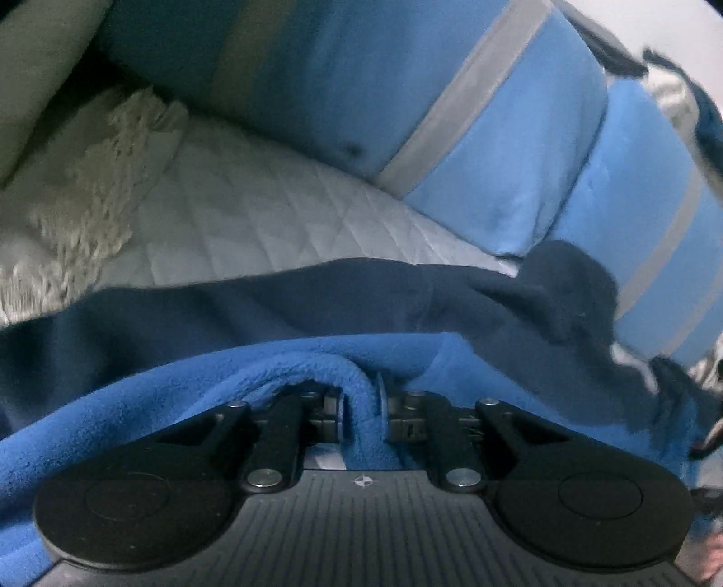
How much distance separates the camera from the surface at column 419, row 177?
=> 13.8in
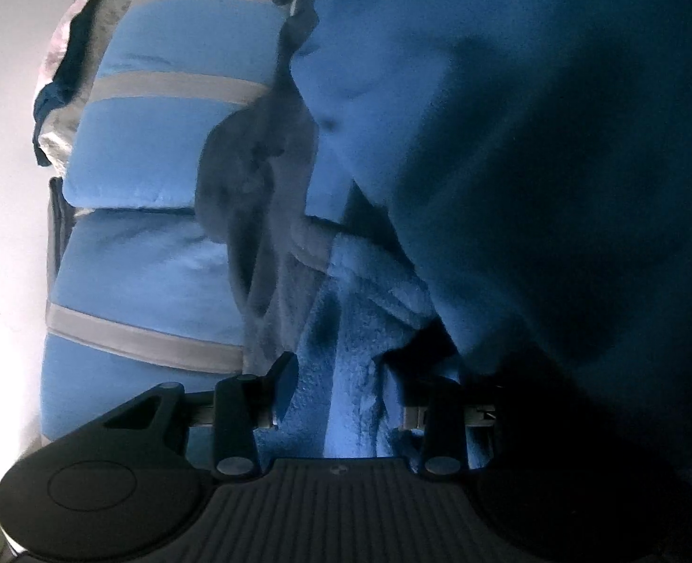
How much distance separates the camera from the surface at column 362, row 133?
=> 6.5in
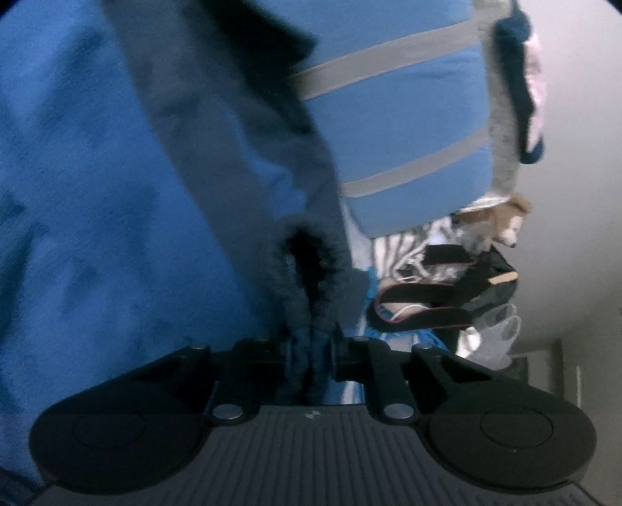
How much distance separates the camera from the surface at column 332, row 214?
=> 15.9in
